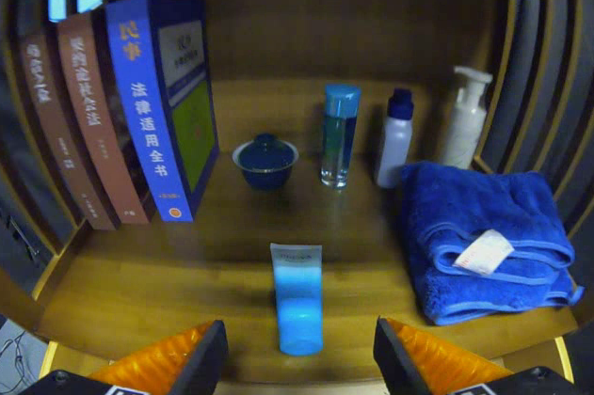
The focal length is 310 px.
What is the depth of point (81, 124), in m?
0.219
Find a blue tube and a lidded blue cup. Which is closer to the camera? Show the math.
Blue tube: pixel (297, 298), depth ≈ 22.1 cm
Lidded blue cup: pixel (265, 161), depth ≈ 33.5 cm
Compare the depths: 22.1 < 33.5
Closer to the camera: blue tube
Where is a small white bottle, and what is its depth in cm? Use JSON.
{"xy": [394, 139], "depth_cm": 33.1}
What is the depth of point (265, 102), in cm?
39.3
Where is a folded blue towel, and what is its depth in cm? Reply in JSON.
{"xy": [485, 240], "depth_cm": 20.8}
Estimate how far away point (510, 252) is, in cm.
19.6
